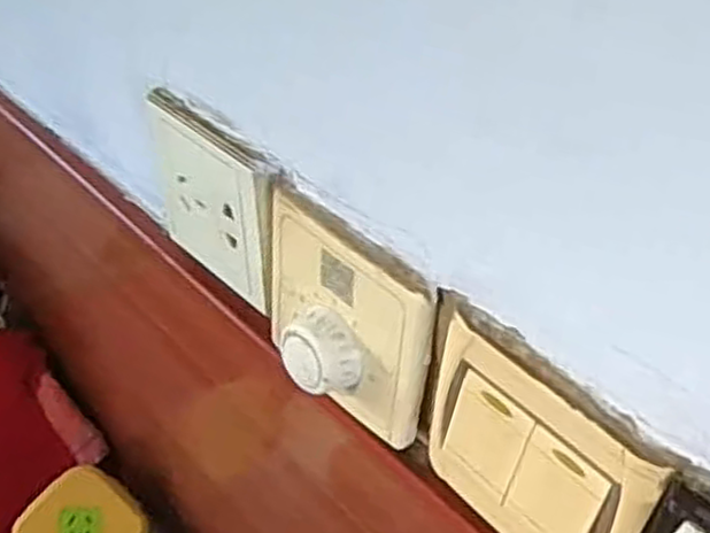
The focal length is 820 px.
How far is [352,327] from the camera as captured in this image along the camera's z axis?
31.9 cm

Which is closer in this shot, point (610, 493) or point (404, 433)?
point (610, 493)

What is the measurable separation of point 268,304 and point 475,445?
12.2 centimetres

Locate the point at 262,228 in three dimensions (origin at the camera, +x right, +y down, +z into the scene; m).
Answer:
(-0.039, -0.016, 0.346)

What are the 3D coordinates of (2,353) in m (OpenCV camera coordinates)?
(-0.344, 0.085, 0.795)

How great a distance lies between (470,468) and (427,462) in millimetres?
38

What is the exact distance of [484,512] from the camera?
305 millimetres

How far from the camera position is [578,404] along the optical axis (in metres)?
0.246

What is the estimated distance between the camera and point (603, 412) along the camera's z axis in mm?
242

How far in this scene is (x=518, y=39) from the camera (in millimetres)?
933

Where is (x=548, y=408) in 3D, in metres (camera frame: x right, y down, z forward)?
(0.060, 0.044, 0.253)

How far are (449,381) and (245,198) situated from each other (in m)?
0.120

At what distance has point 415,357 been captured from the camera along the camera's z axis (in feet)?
0.998

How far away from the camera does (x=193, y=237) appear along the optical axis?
402mm

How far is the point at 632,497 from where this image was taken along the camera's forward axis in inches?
9.59

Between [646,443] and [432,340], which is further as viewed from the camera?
[432,340]

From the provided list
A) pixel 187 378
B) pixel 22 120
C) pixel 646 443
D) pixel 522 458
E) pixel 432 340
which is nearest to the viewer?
pixel 646 443

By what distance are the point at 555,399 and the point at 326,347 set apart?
3.95 inches

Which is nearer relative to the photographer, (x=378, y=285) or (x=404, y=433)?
(x=378, y=285)

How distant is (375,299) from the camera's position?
0.990 feet

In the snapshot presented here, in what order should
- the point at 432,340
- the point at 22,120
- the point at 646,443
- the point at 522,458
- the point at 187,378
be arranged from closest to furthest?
the point at 646,443 < the point at 522,458 < the point at 432,340 < the point at 22,120 < the point at 187,378

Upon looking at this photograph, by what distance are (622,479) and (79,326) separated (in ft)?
2.111

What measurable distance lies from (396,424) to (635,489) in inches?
4.29
